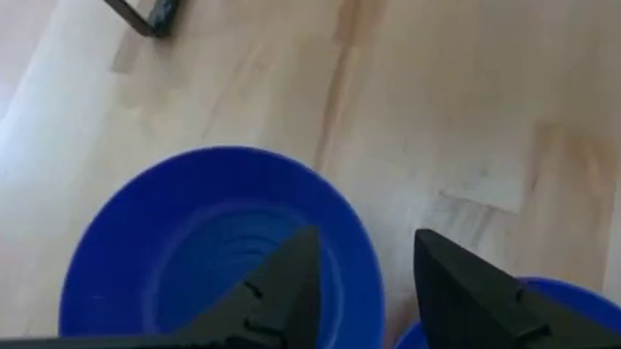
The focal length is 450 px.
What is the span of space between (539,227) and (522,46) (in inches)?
3.85

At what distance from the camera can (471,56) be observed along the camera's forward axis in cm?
23.6

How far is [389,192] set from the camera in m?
0.219

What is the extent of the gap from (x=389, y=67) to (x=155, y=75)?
0.412ft

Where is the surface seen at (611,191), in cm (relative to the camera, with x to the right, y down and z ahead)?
(14.8, 0.8, 21.3)

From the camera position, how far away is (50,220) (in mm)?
229

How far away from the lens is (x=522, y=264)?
0.679 ft

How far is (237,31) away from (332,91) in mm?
65

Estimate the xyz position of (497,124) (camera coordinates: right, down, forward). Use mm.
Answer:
(96, -26, 225)

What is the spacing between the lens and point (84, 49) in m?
0.253

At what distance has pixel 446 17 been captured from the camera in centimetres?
24.3

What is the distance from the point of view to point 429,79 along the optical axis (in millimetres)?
234

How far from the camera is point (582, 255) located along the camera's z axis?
206mm

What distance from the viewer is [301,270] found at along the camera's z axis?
0.080 metres

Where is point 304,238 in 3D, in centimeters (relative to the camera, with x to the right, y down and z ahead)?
(-0.1, 1.3, 9.5)

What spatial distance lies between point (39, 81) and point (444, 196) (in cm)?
22.4

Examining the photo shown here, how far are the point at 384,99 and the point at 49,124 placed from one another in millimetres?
177

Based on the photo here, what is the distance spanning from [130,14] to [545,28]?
0.217m
